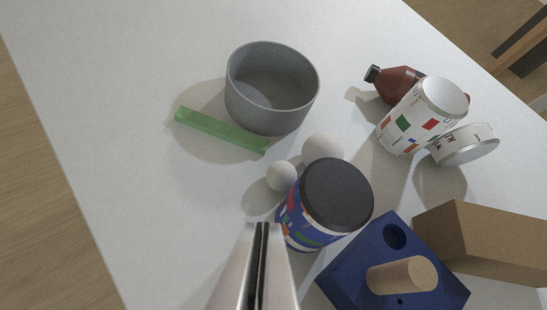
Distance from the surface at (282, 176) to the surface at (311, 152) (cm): 5 cm
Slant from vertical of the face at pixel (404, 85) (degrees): 44°
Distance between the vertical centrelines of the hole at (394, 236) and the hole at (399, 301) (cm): 7 cm
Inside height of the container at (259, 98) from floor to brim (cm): 6 cm
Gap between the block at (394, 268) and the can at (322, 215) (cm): 2 cm
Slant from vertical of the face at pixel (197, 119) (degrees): 89°
